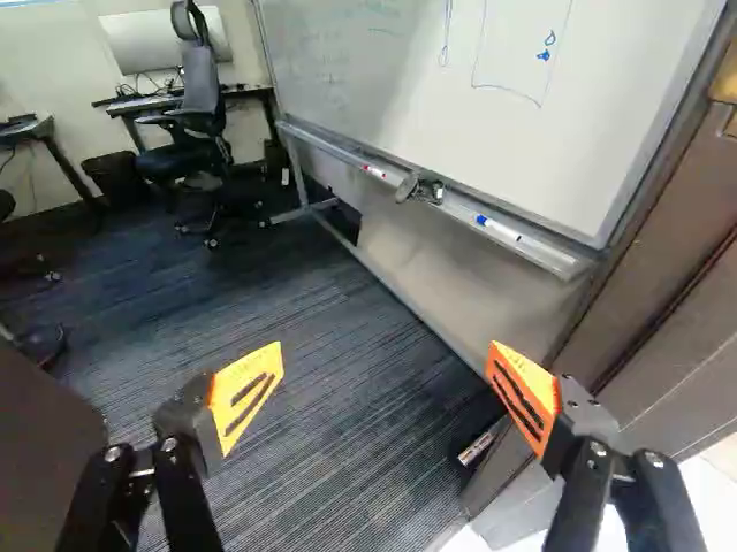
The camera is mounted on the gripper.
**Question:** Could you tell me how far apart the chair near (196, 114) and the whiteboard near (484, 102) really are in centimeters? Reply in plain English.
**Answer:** The chair near (196, 114) and the whiteboard near (484, 102) are 155.2 cm apart.

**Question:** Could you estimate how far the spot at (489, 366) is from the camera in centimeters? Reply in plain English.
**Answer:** In camera coordinates, the spot at (489, 366) has a depth of 18.4 cm.

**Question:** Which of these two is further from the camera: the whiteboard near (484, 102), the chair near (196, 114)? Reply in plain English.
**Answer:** Of the whiteboard near (484, 102) and the chair near (196, 114), the one farther from the camera is the chair.

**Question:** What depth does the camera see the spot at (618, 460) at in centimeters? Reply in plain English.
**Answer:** From the viewpoint of this photo, the spot at (618, 460) is 10.4 cm away.

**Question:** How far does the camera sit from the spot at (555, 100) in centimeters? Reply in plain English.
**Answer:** In this image, the depth of the spot at (555, 100) is roughly 47.7 cm.

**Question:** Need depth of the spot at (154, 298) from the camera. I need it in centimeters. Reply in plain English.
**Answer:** The spot at (154, 298) sits 151.2 cm from the camera.

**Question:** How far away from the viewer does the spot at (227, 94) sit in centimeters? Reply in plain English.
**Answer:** Measured from the camera, the spot at (227, 94) is 222.0 cm away.

